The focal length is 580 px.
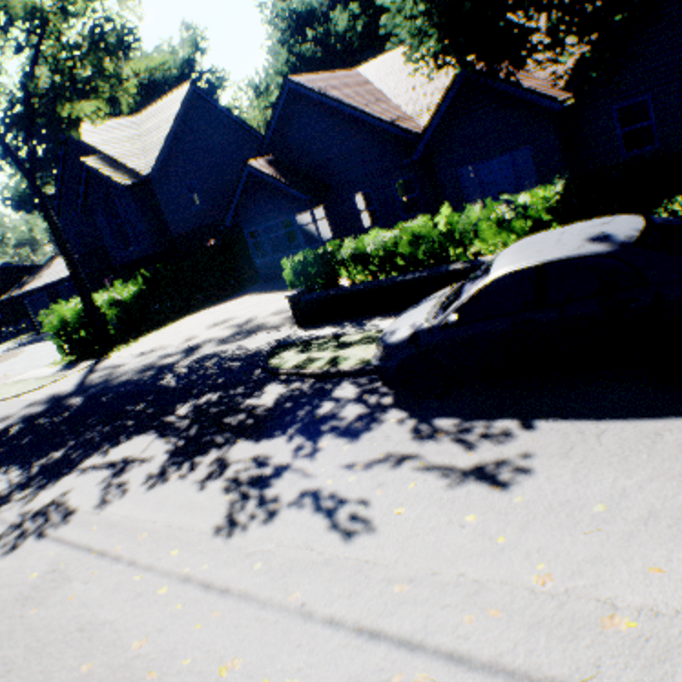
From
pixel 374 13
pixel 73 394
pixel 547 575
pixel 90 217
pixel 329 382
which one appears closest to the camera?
pixel 547 575

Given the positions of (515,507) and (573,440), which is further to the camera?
(573,440)

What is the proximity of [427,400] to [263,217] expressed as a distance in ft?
64.3

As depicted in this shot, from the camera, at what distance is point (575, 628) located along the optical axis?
13.0 ft

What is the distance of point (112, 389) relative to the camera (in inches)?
620

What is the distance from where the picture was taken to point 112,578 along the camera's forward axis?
631 centimetres

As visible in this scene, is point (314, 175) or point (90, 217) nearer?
point (314, 175)

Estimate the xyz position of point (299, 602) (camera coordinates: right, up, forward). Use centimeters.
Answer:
(-37, -226, 500)

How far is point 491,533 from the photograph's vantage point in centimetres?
514

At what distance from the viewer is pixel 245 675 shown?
14.4ft

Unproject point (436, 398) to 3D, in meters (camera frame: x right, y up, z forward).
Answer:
(1.30, -0.81, 8.27)

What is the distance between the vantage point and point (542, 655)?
3829 mm

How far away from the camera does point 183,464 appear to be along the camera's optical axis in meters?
8.91

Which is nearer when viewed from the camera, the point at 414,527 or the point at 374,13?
the point at 414,527

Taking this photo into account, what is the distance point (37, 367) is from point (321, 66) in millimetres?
44154

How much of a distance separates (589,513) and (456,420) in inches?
100

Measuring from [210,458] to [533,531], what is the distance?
5227 millimetres

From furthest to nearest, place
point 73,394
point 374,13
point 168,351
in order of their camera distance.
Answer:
point 374,13, point 168,351, point 73,394

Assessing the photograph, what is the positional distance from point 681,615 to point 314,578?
9.19ft

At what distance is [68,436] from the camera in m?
12.6

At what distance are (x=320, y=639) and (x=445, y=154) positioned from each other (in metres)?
18.9

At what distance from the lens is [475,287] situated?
7.61 meters

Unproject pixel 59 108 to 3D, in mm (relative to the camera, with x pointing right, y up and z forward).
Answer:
(-10948, 8977, 21892)
